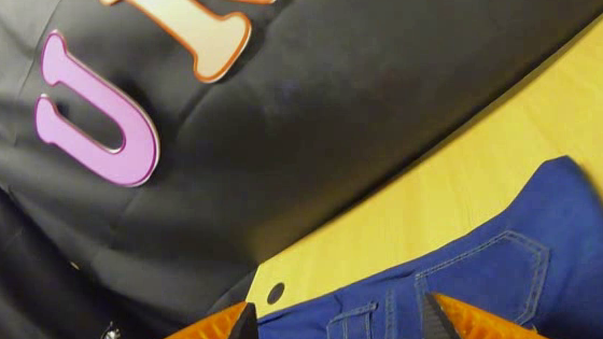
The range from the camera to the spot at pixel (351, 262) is 46.2 cm.
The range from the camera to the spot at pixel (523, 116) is 35.7 cm.
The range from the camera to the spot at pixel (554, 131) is 30.0 cm.
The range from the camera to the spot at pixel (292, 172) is 54.1 cm.
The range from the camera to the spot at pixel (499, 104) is 41.3 cm.
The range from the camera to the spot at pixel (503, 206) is 30.7 cm.
